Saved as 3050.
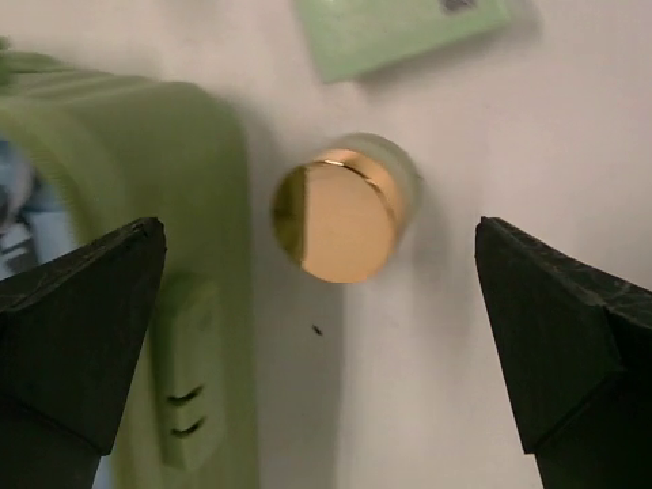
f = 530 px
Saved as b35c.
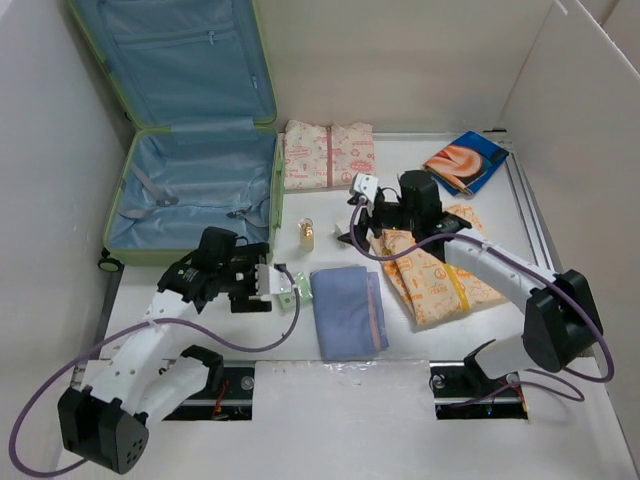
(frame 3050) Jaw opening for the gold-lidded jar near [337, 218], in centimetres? 5.3 cm
